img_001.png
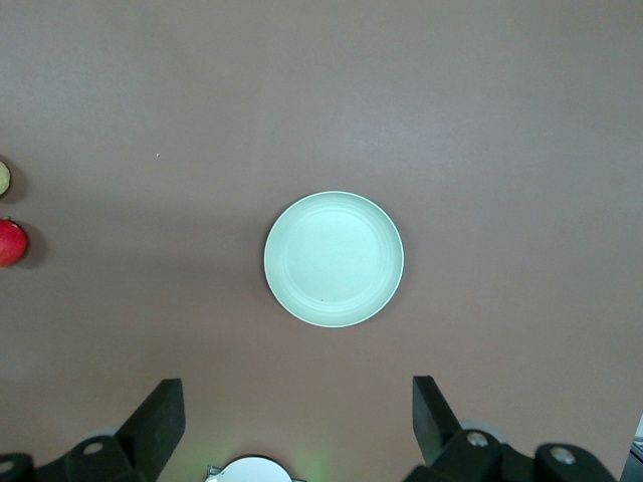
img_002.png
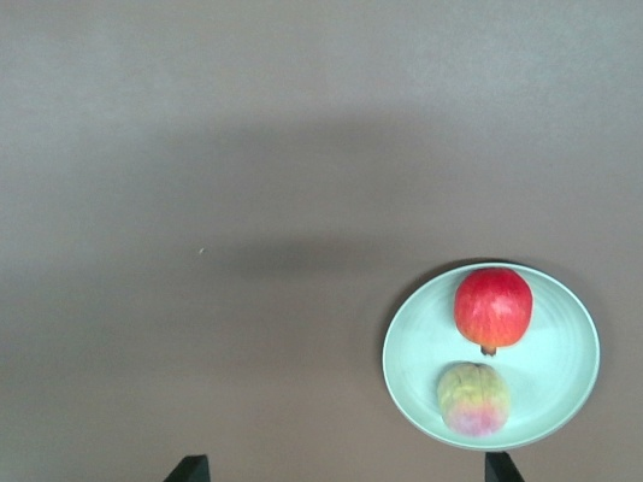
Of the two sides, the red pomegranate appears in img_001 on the left.
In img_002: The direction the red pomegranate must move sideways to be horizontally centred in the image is left.
